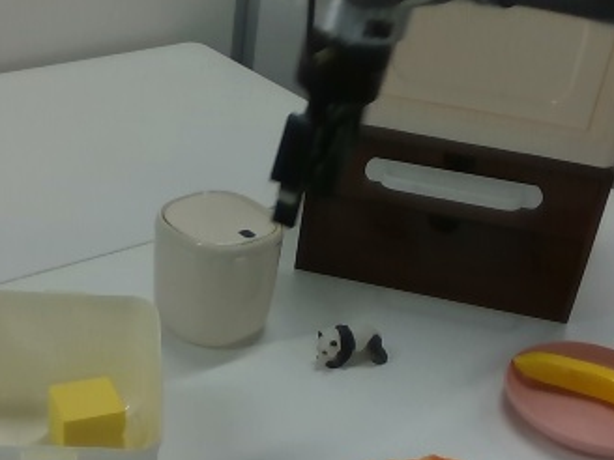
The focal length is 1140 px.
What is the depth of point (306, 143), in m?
0.931
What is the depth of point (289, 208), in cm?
97.8
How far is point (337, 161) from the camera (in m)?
1.051
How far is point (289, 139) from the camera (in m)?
0.937
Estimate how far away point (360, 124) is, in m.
1.043
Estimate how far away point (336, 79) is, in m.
0.934
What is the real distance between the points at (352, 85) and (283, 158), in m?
0.082
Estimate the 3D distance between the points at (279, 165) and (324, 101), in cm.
6.4
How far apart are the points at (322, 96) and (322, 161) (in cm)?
5.6
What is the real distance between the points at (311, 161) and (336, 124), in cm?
3.9
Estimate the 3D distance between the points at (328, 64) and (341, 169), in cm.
14.2
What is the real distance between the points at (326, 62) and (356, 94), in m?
0.037
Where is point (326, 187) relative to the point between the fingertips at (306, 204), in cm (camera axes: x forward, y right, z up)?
3.2, 2.2, 1.9
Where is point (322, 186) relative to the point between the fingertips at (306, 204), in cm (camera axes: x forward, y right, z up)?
3.3, 1.8, 2.1
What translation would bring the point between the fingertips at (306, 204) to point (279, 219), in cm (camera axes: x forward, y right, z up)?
-3.9, -2.6, -1.7
